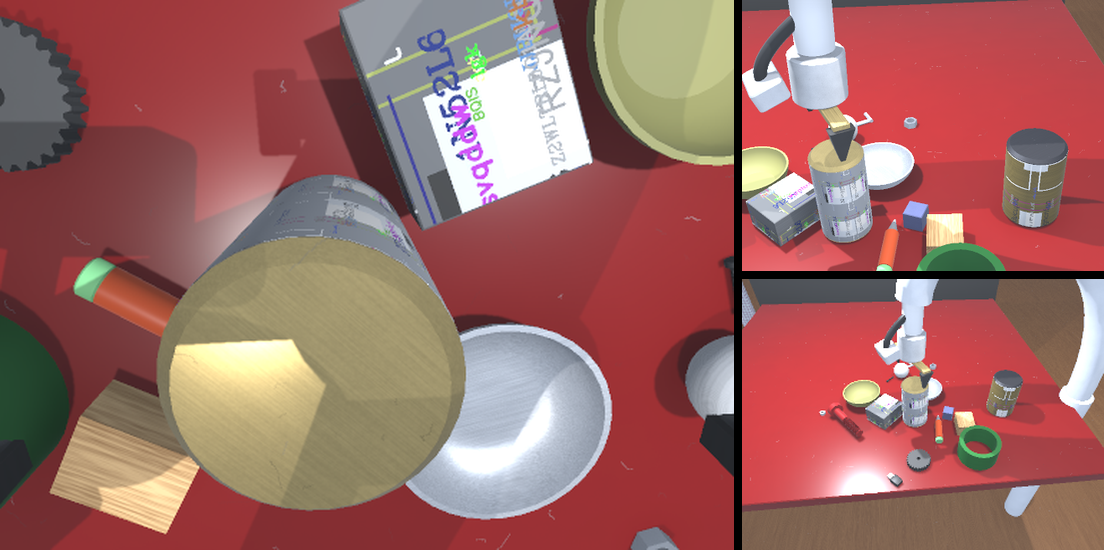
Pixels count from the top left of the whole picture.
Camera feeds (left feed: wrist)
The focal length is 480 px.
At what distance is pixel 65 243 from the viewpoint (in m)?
0.211

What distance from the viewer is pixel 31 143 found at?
0.610 ft

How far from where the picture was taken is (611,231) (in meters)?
0.219

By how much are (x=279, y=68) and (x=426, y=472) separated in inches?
7.63

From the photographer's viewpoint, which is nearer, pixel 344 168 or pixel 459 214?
pixel 459 214

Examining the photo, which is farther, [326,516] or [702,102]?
[326,516]

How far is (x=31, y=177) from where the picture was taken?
20.2 centimetres

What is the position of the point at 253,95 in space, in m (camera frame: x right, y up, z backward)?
(-0.045, 0.073, -0.196)

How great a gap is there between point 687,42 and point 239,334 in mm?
208

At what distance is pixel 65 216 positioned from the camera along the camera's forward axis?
20.8 centimetres

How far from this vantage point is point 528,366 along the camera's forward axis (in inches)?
9.18

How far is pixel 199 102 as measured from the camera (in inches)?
7.71

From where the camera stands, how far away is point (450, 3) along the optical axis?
151mm

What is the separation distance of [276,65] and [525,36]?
9.5 centimetres

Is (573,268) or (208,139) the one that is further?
(573,268)

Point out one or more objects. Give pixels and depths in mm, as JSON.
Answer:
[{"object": "box", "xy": [466, 97], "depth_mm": 160}, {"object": "block", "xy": [127, 460], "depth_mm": 211}, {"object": "can", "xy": [314, 354], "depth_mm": 97}, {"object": "marker", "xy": [126, 295], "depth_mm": 202}, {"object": "bowl", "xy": [518, 424], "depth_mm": 243}, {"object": "nut", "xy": [653, 540], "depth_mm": 265}]

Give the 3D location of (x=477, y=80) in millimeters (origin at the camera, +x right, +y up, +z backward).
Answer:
(36, 64, -158)

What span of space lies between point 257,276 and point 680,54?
0.198 m
